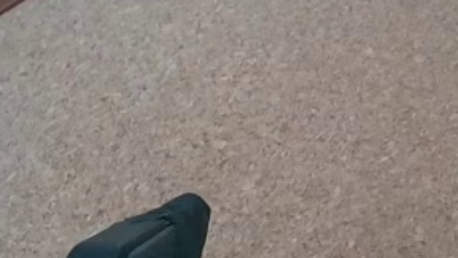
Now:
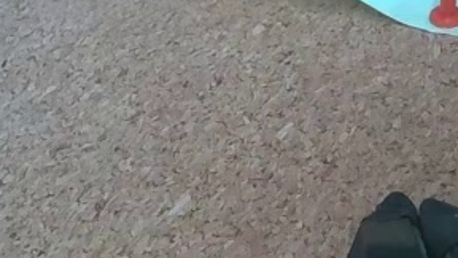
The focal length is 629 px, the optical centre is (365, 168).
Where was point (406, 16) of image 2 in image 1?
out of view
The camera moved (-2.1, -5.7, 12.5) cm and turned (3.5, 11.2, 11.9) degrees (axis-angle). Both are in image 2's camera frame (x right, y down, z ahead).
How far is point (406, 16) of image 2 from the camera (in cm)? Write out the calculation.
In image 1: out of view, so can't triangulate
Depth by eye ≈ 14.6 cm
